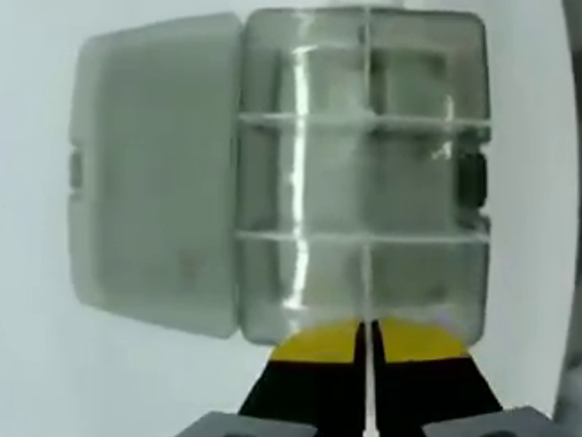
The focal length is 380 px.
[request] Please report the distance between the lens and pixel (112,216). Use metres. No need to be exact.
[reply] It's about 0.22 metres away.
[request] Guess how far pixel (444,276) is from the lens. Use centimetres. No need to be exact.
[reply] 21 centimetres.
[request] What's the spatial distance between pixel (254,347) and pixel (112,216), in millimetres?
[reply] That's roughly 119 millimetres.
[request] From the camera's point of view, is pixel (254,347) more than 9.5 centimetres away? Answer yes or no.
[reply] Yes.
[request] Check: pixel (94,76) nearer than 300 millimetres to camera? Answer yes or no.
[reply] Yes.
